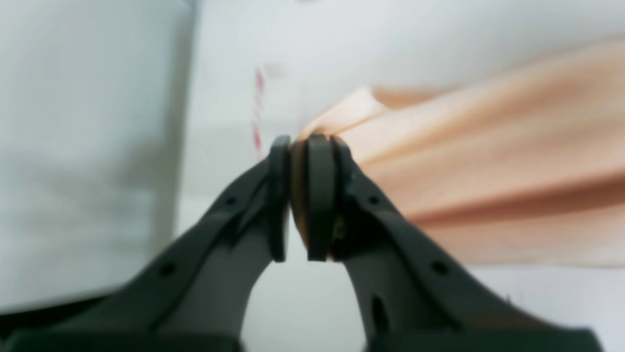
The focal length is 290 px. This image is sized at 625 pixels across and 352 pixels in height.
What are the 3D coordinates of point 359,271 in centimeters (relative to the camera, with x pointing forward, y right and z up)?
(9.0, 1.4, -2.9)

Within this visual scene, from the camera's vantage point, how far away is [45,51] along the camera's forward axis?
444 mm

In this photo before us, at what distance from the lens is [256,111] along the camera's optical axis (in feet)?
1.466

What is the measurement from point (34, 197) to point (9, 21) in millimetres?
264

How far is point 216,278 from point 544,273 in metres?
0.319

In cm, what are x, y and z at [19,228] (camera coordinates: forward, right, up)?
(43.7, -45.2, -8.2)

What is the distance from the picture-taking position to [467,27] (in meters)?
0.331

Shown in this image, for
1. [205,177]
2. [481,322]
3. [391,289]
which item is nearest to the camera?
[481,322]

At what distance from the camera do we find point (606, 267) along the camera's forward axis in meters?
0.253

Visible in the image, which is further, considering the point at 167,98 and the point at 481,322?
the point at 167,98

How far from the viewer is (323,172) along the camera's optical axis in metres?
0.095

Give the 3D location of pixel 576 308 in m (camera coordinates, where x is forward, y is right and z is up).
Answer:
(0.259, 0.232, -0.116)

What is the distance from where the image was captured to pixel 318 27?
1.390 feet

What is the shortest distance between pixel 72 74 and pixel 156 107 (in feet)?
0.459

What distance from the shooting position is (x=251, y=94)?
0.457 metres

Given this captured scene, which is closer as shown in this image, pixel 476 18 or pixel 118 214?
pixel 476 18

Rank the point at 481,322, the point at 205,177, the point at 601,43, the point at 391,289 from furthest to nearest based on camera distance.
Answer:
1. the point at 205,177
2. the point at 601,43
3. the point at 391,289
4. the point at 481,322

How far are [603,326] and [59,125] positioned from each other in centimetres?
72.8

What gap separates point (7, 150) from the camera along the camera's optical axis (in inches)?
16.51

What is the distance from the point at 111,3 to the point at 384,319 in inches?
26.82

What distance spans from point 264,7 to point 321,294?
0.450 meters

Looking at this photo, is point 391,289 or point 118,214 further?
point 118,214

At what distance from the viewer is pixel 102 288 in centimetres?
53.5
